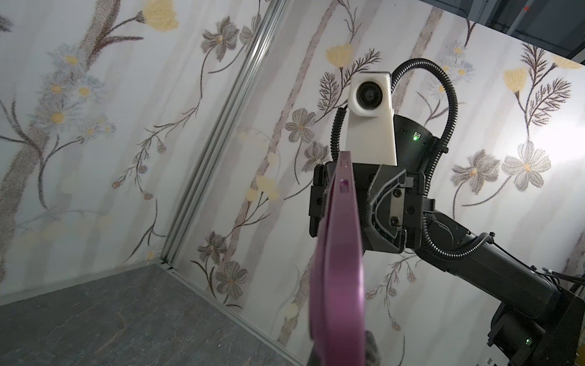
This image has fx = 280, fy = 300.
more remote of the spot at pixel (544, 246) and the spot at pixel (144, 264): the spot at pixel (144, 264)
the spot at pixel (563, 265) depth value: 56.6 centimetres
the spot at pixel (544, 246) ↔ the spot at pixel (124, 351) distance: 92.0 centimetres
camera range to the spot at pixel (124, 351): 59.3 centimetres
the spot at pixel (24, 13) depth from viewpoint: 49.5 centimetres
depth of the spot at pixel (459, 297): 65.9 centimetres
